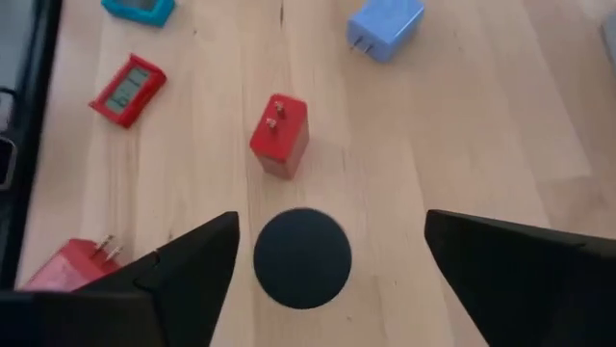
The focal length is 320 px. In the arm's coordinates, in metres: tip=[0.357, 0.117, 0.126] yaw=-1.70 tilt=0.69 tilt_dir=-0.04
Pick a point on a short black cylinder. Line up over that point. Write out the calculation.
Short black cylinder: at (301, 256)
Spot straight below the gripper: (336, 240)
Gap right in the image: about -0.016 m
Gap up in the image: about -0.008 m
Image right, in the arm's axes = (cos(yaw), sin(yaw)) = (cos(-1.70), sin(-1.70)) = (-0.129, -0.992)
Image up, in the arm's axes = (-sin(yaw), cos(yaw)) = (0.992, -0.129)
Move = gap right * image right + gap up * image up = -0.016 * (-0.129, -0.992) + (-0.008) * (0.992, -0.129) = (-0.006, 0.017) m
Target = tip + move = (0.357, 0.117) + (-0.006, 0.017) = (0.351, 0.134) m
Distance to move = sqrt((-0.006)^2 + 0.017^2) = 0.018 m
Lined up before moving (within 0.02 m)? 0.018 < 0.02, so yes
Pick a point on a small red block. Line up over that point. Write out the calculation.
Small red block: at (280, 136)
Spot straight below the gripper: (336, 240)
Gap right in the image: about -0.036 m
Gap up in the image: about 0.075 m
Image right, in the arm's axes = (cos(yaw), sin(yaw)) = (cos(-1.70), sin(-1.70)) = (-0.129, -0.992)
Image up, in the arm's axes = (-sin(yaw), cos(yaw)) = (0.992, -0.129)
Move = gap right * image right + gap up * image up = -0.036 * (-0.129, -0.992) + 0.075 * (0.992, -0.129) = (0.079, 0.026) m
Target = tip + move = (0.357, 0.117) + (0.079, 0.026) = (0.436, 0.143) m
Distance to move = sqrt(0.079^2 + 0.026^2) = 0.083 m
Lined up before moving (within 0.02 m)? 0.083 >= 0.02, so no
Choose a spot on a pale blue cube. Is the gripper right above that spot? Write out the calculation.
Pale blue cube: at (385, 28)
Spot straight below the gripper: (336, 240)
Gap right in the image: about 0.047 m
Gap up in the image: about 0.188 m
Image right, in the arm's axes = (cos(yaw), sin(yaw)) = (cos(-1.70), sin(-1.70)) = (-0.129, -0.992)
Image up, in the arm's axes = (-sin(yaw), cos(yaw)) = (0.992, -0.129)
Move = gap right * image right + gap up * image up = 0.047 * (-0.129, -0.992) + 0.188 * (0.992, -0.129) = (0.180, -0.071) m
Target = tip + move = (0.357, 0.117) + (0.180, -0.071) = (0.537, 0.046) m
Distance to move = sqrt(0.180^2 + (-0.071)^2) = 0.193 m
Lined up (within 0.02 m)? 0.193 >= 0.02, so no
